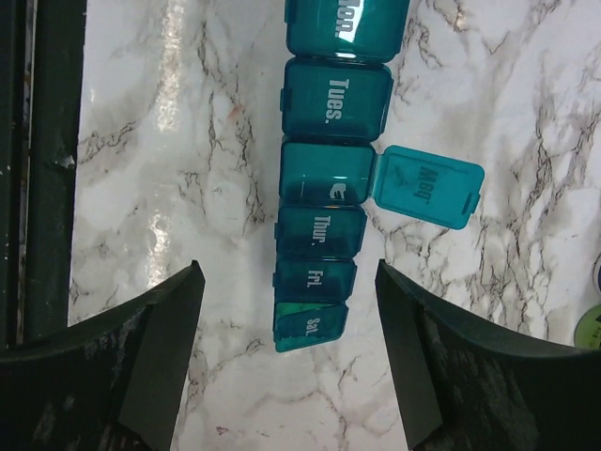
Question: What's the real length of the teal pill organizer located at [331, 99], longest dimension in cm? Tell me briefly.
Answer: That's around 4.0cm.

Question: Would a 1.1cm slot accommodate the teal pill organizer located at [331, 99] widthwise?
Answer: No

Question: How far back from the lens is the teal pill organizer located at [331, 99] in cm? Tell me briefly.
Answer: I'd estimate 13.3cm.

